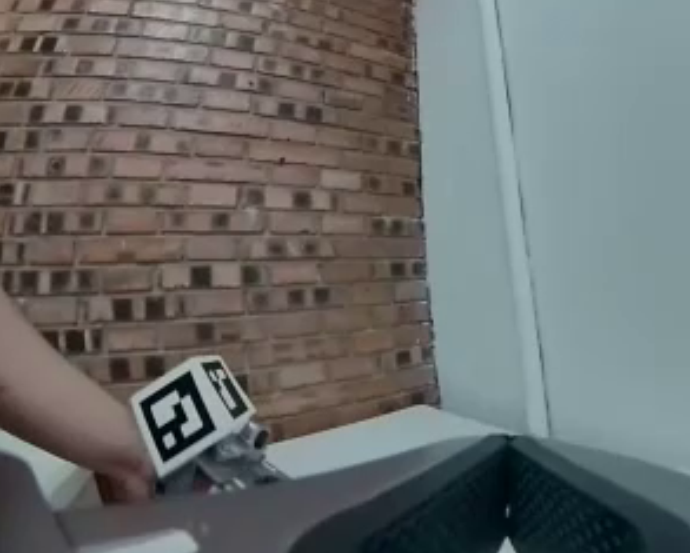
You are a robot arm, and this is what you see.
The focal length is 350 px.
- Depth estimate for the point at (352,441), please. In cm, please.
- around 77.6 cm
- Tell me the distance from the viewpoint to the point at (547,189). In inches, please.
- around 21.7 in
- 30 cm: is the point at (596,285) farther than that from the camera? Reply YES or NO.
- YES
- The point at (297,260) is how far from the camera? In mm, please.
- around 917 mm
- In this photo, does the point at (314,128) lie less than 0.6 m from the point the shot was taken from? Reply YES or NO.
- NO
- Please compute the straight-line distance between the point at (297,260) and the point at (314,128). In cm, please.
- around 34.9 cm
